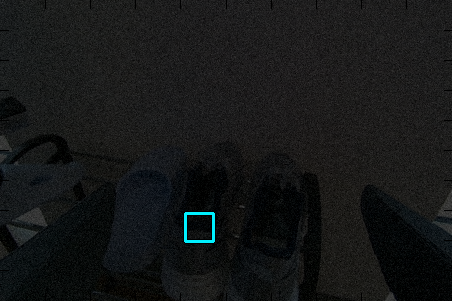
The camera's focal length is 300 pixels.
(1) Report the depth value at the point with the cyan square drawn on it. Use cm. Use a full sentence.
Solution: Looking through the camera, the point with the cyan square drawn on it is about 33.3 cm away.
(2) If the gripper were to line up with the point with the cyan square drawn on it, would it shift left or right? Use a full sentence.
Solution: To grasp the point with the cyan square drawn on it, the jaws have to slide left.
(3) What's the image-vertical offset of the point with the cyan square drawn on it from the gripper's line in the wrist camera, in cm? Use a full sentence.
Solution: To bring the jaws onto the point with the cyan square drawn on it vertically in the wrist view, the gripper should travel 19.5 cm down.
